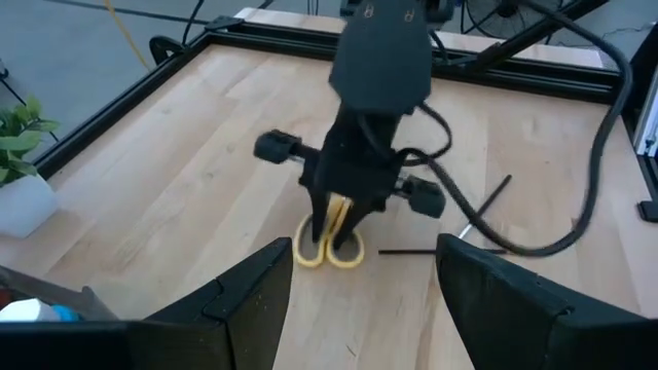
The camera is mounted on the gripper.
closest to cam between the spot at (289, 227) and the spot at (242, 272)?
The spot at (242, 272).
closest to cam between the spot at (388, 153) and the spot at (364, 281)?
The spot at (388, 153).
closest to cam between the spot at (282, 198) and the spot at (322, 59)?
The spot at (282, 198).
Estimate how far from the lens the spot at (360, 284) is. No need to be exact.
~13 inches.
